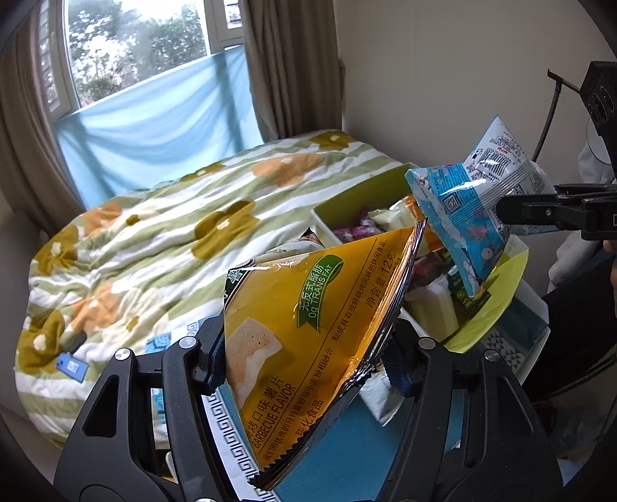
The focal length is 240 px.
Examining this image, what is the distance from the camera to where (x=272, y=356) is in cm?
7.0

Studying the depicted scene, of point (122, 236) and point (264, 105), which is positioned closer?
point (122, 236)

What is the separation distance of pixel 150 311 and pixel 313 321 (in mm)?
698

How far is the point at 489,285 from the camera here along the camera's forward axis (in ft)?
1.027

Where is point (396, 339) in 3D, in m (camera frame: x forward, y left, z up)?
(0.082, -0.034, -0.040)

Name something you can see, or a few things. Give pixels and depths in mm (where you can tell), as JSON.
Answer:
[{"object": "yellow barbecue chips bag", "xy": [309, 328], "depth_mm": 73}, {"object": "blue patterned cloth", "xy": [347, 444]}, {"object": "green box", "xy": [359, 189], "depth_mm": 400}]

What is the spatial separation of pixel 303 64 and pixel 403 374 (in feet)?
4.819

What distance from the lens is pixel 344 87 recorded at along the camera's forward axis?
1210 mm

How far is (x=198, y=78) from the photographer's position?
0.987 meters

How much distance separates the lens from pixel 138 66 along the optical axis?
0.758 m

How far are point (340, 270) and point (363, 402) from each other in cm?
28.9

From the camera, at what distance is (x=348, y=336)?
7.1cm

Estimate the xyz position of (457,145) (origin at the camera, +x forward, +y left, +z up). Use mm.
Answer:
(762, -594, 365)

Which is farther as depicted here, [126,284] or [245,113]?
[245,113]

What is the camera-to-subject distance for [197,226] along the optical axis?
77.6cm

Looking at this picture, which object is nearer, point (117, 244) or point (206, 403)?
point (206, 403)

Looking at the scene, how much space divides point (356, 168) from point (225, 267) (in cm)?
64.5

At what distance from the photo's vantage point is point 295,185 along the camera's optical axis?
2.966 ft
